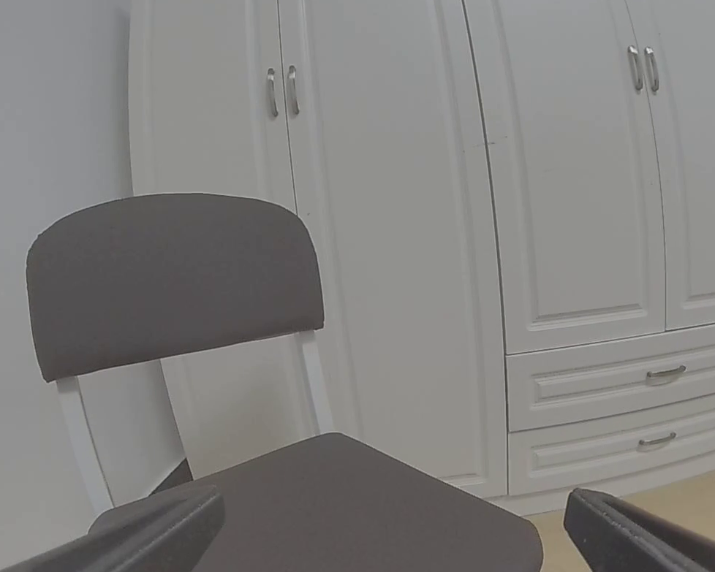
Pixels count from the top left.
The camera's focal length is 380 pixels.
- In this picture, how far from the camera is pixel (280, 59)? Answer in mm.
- About 745 mm.
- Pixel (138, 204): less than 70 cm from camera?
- Yes.
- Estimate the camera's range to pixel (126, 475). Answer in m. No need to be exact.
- About 0.89 m.
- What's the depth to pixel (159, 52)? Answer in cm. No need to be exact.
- About 78 cm.
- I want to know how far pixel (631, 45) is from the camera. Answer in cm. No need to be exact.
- About 64 cm.
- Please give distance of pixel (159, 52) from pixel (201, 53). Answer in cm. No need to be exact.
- About 12 cm.
